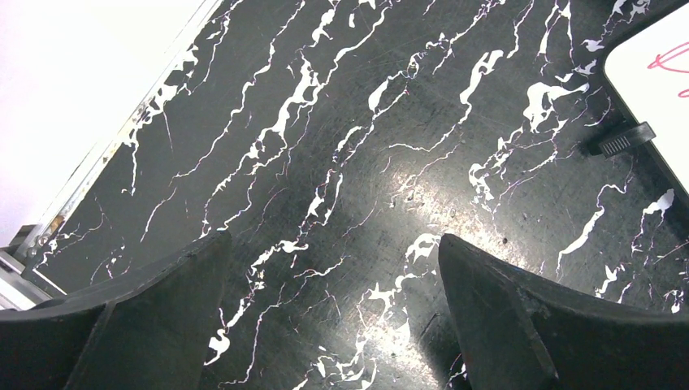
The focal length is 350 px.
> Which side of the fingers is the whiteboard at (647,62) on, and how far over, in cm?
right 21.4 cm
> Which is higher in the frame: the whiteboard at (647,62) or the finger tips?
the whiteboard at (647,62)
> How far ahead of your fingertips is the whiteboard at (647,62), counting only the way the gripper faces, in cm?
roughly 14.1 cm
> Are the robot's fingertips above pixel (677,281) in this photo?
yes
